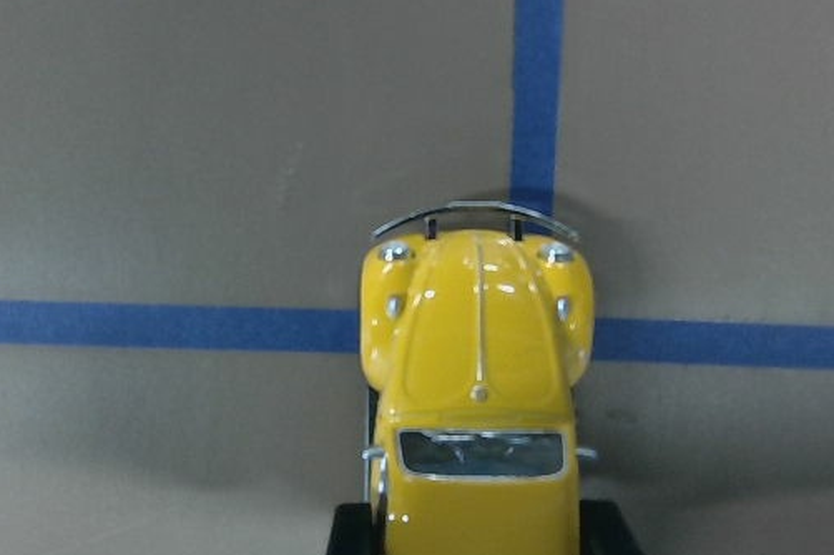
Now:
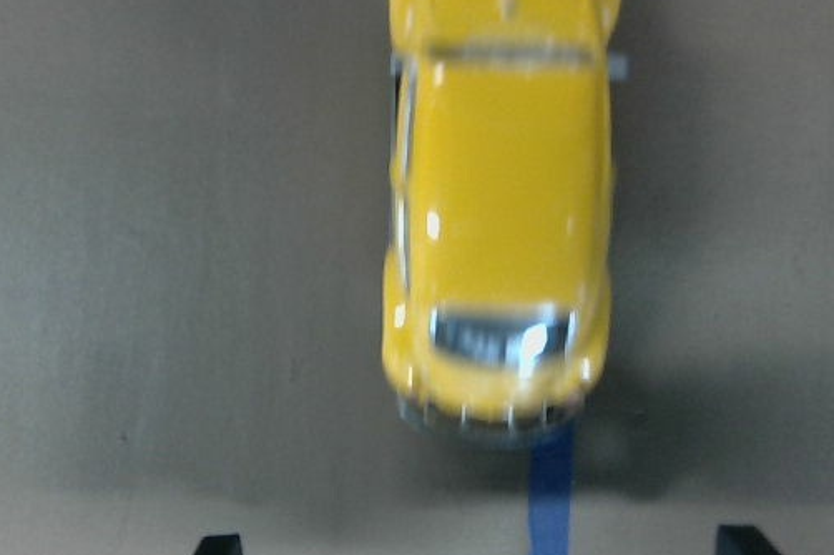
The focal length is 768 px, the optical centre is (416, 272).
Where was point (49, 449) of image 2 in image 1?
out of view
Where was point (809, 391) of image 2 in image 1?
out of view
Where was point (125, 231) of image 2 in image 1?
out of view
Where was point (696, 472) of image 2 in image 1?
out of view
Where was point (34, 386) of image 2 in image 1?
out of view
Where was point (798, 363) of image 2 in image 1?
out of view
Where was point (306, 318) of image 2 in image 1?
out of view
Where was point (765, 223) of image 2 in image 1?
out of view
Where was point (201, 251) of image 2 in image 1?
out of view
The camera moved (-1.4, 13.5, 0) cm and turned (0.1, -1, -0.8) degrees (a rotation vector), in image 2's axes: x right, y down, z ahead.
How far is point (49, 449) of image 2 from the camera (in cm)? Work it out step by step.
Same point in image 1: out of view, so can't triangulate
Estimated depth ≈ 18.8 cm
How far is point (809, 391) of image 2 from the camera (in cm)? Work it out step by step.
Same point in image 1: out of view, so can't triangulate
Estimated depth ≈ 18.3 cm
